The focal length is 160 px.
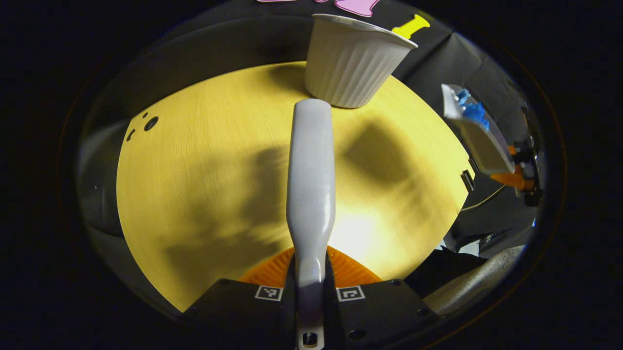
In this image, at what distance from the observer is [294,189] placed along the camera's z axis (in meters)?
0.10

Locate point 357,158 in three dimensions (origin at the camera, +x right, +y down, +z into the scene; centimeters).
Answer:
(6.6, -2.9, 20.8)

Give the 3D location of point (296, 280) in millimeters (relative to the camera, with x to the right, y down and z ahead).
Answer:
(-9, 76, 79)

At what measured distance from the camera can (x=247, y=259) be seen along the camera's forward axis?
144 mm

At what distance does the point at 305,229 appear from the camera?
0.09m

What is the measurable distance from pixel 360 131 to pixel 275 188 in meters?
0.16

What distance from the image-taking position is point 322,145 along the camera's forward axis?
0.343ft

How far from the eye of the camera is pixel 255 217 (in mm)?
164

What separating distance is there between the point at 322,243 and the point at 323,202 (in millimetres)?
30

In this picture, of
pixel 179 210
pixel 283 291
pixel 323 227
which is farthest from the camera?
pixel 179 210

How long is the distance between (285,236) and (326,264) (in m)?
0.08

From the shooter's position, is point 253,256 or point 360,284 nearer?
point 360,284

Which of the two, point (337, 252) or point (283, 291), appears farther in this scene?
point (337, 252)

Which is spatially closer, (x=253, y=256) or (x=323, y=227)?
(x=323, y=227)

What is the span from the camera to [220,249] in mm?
142

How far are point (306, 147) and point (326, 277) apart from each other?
101mm

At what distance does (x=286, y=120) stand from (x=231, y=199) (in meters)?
0.15

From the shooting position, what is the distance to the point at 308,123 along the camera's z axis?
0.361ft

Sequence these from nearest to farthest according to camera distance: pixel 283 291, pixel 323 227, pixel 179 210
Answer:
pixel 283 291, pixel 323 227, pixel 179 210

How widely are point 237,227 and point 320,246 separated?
0.373 feet

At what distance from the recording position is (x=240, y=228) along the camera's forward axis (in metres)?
0.16

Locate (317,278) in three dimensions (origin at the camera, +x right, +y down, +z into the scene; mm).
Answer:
(5, 74, 80)

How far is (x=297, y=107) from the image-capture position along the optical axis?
11.6cm
